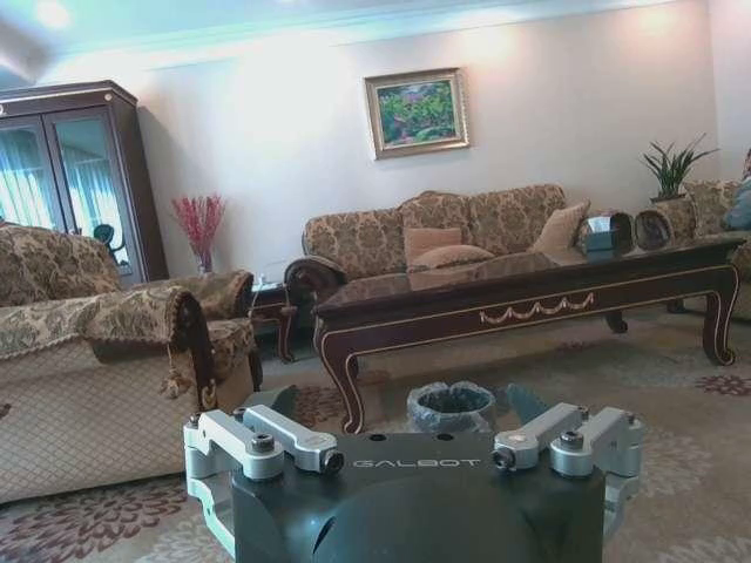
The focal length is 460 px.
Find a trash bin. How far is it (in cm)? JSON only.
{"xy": [437, 416], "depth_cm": 113.6}
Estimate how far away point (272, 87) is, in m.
3.634
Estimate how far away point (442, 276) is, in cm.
207.5
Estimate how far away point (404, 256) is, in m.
3.470
